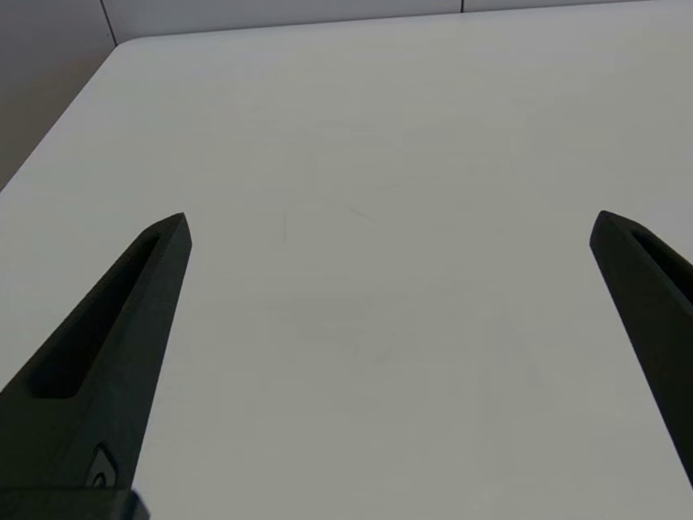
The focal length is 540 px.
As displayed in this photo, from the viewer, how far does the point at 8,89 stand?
65.4 cm

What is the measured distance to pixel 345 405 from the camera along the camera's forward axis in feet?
0.766

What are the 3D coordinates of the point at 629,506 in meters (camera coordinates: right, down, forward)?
(0.103, 0.090, 0.193)

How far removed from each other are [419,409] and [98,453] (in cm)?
17.3

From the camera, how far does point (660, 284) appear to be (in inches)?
3.74

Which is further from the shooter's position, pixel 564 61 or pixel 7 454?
pixel 564 61

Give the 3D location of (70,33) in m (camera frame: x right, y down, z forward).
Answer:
(-0.317, -0.260, 0.612)

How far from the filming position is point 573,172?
1.152 ft

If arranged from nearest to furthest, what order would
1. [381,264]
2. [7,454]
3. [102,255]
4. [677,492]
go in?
[7,454] → [677,492] → [381,264] → [102,255]

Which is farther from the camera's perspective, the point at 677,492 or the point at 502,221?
the point at 502,221

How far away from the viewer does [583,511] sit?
193 millimetres

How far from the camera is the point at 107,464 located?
7.6cm

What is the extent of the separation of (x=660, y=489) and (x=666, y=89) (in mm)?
356

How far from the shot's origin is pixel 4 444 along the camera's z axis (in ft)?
0.220

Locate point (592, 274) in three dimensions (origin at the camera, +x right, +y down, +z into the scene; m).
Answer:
(0.130, 0.008, 0.280)

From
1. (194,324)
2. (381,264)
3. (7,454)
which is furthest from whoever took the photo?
(381,264)

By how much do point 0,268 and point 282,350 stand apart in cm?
19.1

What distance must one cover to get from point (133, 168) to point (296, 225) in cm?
15.1

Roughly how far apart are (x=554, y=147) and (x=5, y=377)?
36.0 cm

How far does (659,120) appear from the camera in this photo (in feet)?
1.290

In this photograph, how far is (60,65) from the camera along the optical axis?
636 millimetres

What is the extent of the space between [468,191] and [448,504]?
20.3cm
